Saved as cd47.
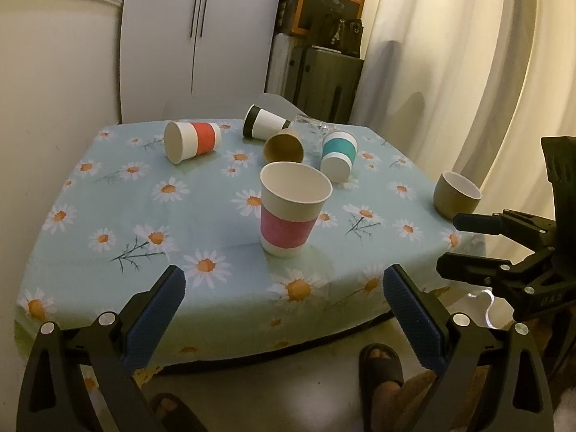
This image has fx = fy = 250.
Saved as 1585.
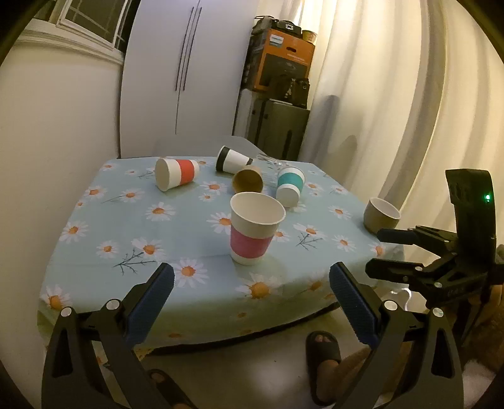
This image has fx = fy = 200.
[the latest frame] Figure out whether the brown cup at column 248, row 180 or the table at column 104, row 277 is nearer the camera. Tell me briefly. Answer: The table, I think.
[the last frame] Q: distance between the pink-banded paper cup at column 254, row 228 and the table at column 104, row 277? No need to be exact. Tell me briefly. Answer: Around 0.22 meters.
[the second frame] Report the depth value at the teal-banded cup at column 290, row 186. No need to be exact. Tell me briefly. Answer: 0.42 meters or so.
